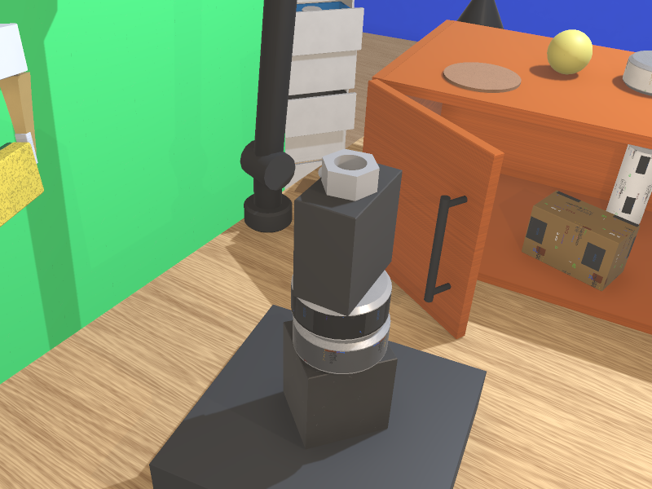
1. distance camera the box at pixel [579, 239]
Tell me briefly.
Maybe 88.6 centimeters.
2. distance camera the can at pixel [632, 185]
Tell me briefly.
Maybe 98.8 centimeters.
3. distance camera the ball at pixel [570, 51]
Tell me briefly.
Maybe 84.2 centimeters.
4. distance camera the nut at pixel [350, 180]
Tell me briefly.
Maybe 47.1 centimeters.
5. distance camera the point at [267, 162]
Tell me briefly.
Maybe 93.3 centimeters.
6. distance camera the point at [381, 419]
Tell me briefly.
Maybe 61.8 centimeters.
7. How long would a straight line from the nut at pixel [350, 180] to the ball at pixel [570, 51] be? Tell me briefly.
Around 51.5 centimeters.
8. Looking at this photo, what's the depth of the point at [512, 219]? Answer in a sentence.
It's 103.6 centimeters away.
